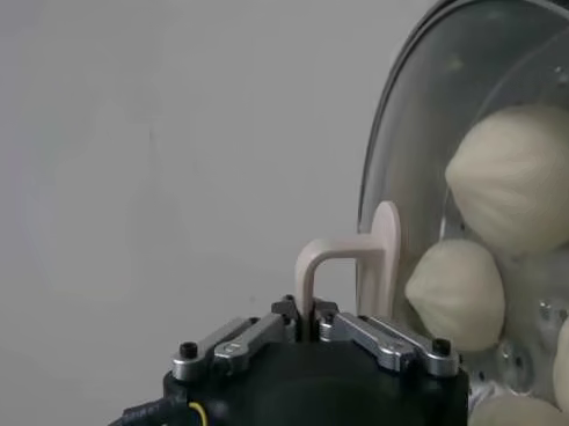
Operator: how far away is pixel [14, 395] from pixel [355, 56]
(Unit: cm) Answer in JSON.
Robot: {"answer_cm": 68.0}
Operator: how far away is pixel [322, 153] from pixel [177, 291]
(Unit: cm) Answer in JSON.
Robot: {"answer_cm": 27.8}
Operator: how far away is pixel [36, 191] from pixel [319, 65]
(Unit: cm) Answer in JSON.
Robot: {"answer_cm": 41.6}
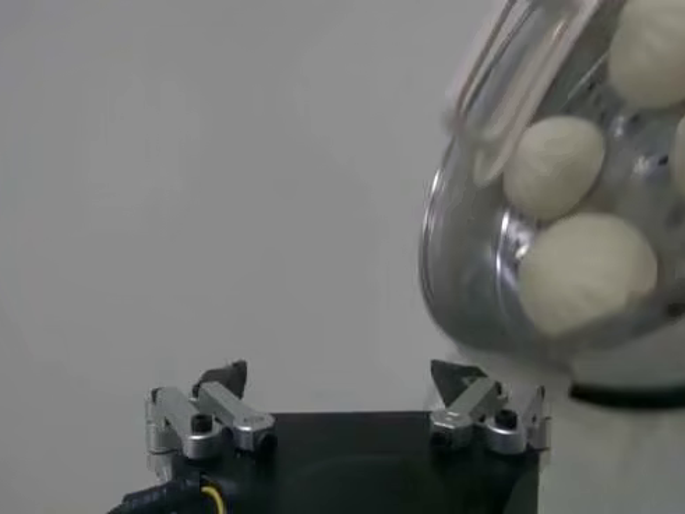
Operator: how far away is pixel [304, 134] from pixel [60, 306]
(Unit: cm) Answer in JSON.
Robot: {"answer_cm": 38.3}
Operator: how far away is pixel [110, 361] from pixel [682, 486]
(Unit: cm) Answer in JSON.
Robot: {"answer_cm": 60.6}
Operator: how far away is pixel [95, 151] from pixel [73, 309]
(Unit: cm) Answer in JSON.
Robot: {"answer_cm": 20.3}
